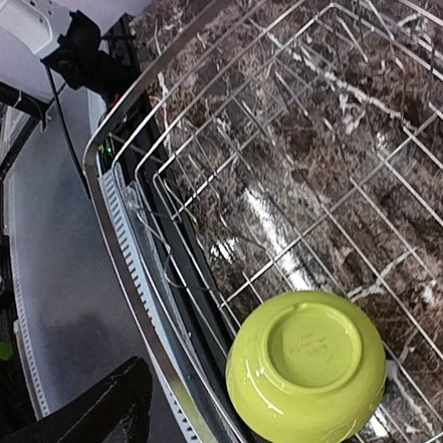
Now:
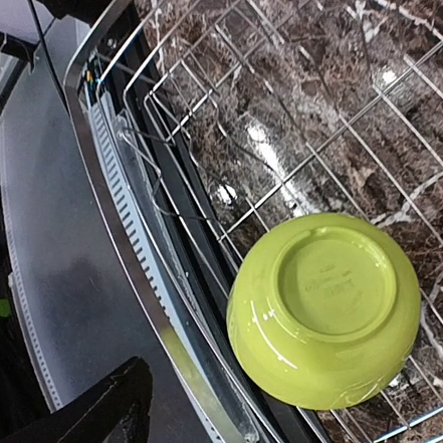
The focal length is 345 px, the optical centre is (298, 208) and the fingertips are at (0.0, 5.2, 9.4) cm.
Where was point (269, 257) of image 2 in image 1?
[260, 325]
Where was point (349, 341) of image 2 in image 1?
[324, 391]
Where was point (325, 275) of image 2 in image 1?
[305, 341]
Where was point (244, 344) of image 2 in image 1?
[240, 395]
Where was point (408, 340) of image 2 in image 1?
[374, 391]
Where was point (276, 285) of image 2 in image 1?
[266, 348]
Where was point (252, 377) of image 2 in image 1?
[247, 421]
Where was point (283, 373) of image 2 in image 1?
[273, 418]
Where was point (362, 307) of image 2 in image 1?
[334, 366]
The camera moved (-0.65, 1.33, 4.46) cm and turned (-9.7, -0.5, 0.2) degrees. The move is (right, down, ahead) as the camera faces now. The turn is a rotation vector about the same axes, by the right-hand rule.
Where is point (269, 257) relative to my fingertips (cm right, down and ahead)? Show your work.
Same point in image 1: (260, 325)
Lens distortion: small
With the camera's turn undone = (260, 325) rotated by (9.7, 0.5, -0.2) degrees = (265, 263)
Shift in y = 263 − 257 = 6 px, too small to triangulate
Estimated depth ≈ 16.1 cm
Right of the camera = (x − centre x) × depth ÷ focal length = (269 − 298) × 16.1 ÷ 345 = -1.4 cm
Down from the camera = (y − centre y) × depth ÷ focal length = (257 − 208) × 16.1 ÷ 345 = 2.3 cm
Offset = (right, down, depth) − fingertips = (-1.4, 2.3, 16.1) − (0.0, 5.2, 9.4) = (-1.4, -2.9, 6.7) cm
If I closed now, would that point be between the fingertips? no
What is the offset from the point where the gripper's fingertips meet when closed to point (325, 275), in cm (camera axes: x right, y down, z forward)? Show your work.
Same point in image 1: (305, 341)
Lens distortion: small
With the camera's turn undone = (305, 341) rotated by (9.7, 0.5, -0.2) degrees = (308, 277)
Shift in x = 308 − 325 = -17 px
Pixels from centre = 308 − 298 = 10 px
Depth = (focal length × move right − pixels from centre × move ahead) ÷ shift = (345 × (-0.65) − 10 × 4.46) ÷ (-17) = (-224.25 − 44.6) ÷ (-17) = -268.85 ÷ (-17) = 15.8 cm
Right of the camera = (x − centre x) × depth ÷ focal length = (325 − 298) × 15.8 ÷ 345 = 1.2 cm
Down from the camera = (y − centre y) × depth ÷ focal length = (275 − 208) × 15.8 ÷ 345 = 3.1 cm
Offset = (right, down, depth) − fingertips = (1.2, 3.1, 15.8) − (0.0, 5.2, 9.4) = (1.2, -2.1, 6.4) cm
If I closed now, would that point be between the fingertips? no
